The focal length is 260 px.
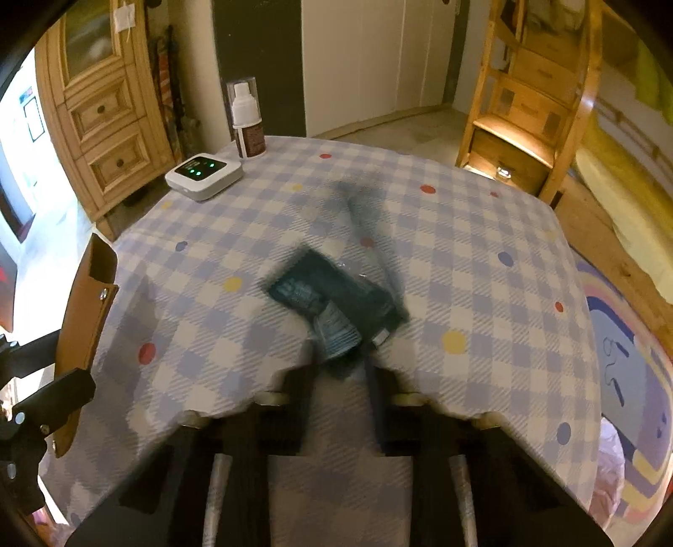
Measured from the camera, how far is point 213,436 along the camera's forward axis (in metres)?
0.066

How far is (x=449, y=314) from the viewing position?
143 millimetres

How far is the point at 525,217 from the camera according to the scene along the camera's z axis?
8.24 inches

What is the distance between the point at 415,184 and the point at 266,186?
139 millimetres

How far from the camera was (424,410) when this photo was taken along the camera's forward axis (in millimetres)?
77

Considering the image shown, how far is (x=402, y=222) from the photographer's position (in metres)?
0.190

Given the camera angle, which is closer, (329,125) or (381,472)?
(381,472)

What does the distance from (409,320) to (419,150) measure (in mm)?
1335

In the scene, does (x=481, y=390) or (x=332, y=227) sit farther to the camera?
(x=332, y=227)

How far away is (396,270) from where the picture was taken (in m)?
0.162

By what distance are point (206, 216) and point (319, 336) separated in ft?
0.494

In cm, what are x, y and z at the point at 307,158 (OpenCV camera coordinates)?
(-3.5, -13.6, 25.1)

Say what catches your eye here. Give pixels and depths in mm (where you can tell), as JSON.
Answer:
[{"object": "dark teal wrapper", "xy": [332, 298], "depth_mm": 128}, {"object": "pink-lined trash bag", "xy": [610, 463]}]

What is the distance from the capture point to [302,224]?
0.186 meters

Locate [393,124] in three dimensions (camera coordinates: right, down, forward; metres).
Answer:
(0.344, -1.054, 1.429)

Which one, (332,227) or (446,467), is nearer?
(446,467)

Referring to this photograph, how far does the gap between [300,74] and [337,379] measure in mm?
1173

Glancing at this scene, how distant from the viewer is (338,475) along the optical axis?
9.3cm
